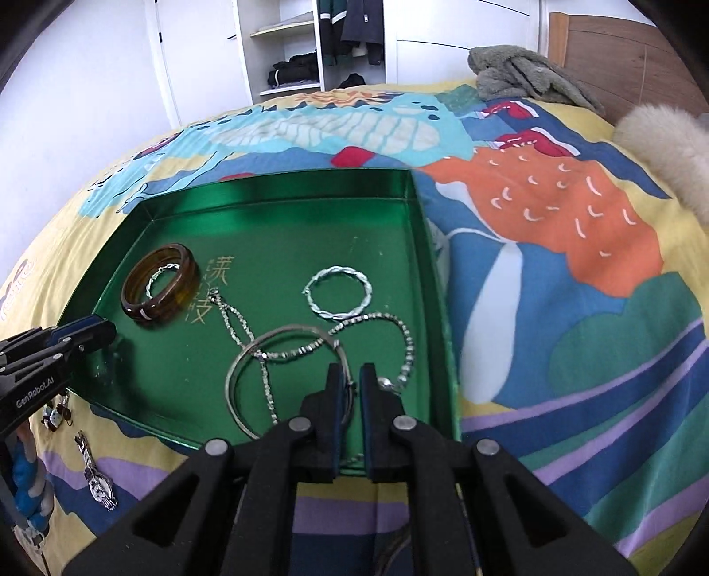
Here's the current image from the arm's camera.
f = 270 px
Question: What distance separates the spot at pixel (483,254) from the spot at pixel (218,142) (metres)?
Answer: 0.495 metres

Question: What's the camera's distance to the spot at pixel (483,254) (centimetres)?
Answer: 15.7 centimetres

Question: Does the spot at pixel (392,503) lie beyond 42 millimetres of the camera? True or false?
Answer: true

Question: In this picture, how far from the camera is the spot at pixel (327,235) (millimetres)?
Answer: 207 millimetres

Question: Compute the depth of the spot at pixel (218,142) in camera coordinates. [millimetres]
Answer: 407 millimetres

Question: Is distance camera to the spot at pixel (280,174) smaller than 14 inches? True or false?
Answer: true

